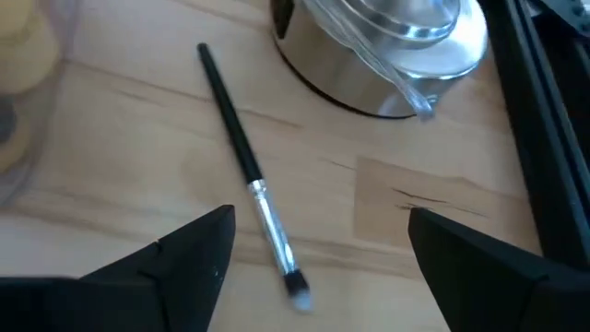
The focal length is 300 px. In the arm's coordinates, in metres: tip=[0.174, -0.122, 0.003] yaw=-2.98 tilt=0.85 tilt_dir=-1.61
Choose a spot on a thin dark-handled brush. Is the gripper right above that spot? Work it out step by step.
Thin dark-handled brush: at (245, 171)
Spot straight below the gripper: (307, 234)
Gap right in the picture ≈ -0.029 m
Gap up in the picture ≈ 0.025 m
Picture right, in the arm's axes = (cos(yaw), sin(yaw)) = (cos(-2.98), sin(-2.98)) = (-0.987, -0.161)
Picture up, in the arm's axes = (-sin(yaw), cos(yaw)) = (0.161, -0.987)
Move = gap right × picture right + gap up × picture up = -0.029 × (-0.987, -0.161) + 0.025 × (0.161, -0.987) = (0.033, -0.020) m
New position = tip + move = (0.174, -0.122) + (0.033, -0.020) = (0.207, -0.142) m
Length of the move = √(0.033² + (-0.020)²) = 0.039 m
Lined up (within 0.02 m)? 0.039 ≥ 0.02, so no
